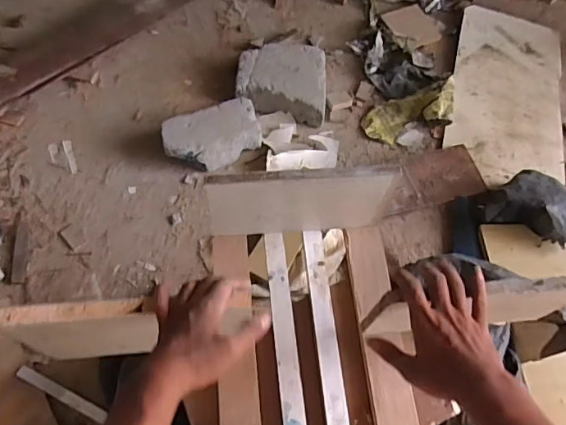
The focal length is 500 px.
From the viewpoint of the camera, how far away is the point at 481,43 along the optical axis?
1.258m

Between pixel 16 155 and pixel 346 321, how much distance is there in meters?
0.803

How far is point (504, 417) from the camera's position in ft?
1.281

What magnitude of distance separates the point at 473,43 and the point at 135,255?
0.974m

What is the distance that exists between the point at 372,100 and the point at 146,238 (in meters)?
0.602

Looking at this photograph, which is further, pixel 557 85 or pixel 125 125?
pixel 557 85

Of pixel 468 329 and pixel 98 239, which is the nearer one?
pixel 468 329

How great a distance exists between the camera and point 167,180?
41.06 inches

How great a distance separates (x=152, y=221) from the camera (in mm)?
995

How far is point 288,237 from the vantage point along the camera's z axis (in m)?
0.931

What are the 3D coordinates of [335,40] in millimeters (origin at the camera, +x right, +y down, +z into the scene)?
(133, -433, 1241)

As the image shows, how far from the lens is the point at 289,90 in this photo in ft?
3.531

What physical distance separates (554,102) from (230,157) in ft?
2.624

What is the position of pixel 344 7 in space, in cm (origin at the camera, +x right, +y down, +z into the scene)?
(16.5, -54.6, 131.3)

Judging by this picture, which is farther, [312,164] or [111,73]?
[111,73]

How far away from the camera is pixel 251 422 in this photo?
2.020 ft

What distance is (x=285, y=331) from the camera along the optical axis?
26.35 inches

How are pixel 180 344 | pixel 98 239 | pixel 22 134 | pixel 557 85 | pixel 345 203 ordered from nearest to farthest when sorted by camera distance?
pixel 180 344 → pixel 345 203 → pixel 98 239 → pixel 22 134 → pixel 557 85

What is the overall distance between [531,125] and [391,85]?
340 mm

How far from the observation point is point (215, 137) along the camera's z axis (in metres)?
1.007

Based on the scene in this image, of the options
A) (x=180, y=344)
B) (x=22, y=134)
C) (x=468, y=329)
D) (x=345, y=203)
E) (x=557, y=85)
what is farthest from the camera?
(x=557, y=85)

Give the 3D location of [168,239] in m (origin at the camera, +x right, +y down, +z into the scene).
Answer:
(-0.226, 0.054, 0.979)

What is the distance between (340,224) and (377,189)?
0.106m
